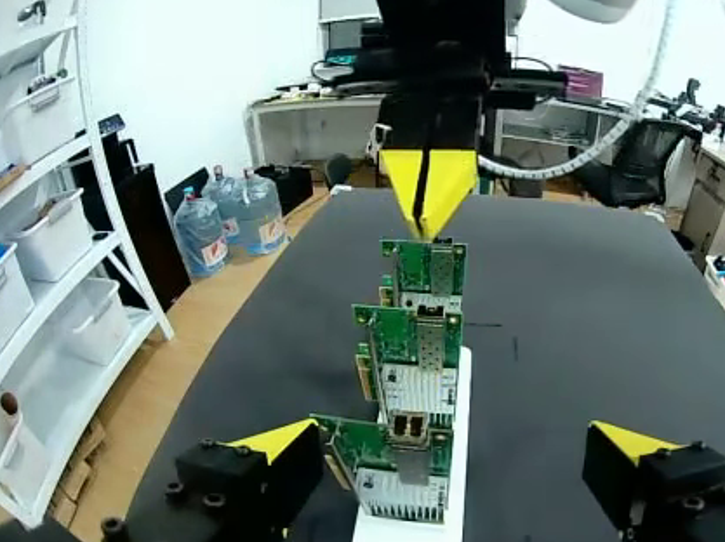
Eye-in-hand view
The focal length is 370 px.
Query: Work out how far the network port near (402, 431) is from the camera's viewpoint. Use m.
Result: It's 0.139 m away.
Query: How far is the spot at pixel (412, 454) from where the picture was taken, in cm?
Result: Close to 14.2 cm.
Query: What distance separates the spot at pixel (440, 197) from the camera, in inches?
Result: Depth: 6.0 in.
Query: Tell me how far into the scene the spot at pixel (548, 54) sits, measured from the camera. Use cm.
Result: Close to 218.3 cm.
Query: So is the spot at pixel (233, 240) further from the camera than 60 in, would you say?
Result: yes
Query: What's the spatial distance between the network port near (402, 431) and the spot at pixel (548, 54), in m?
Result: roughly 2.997 m
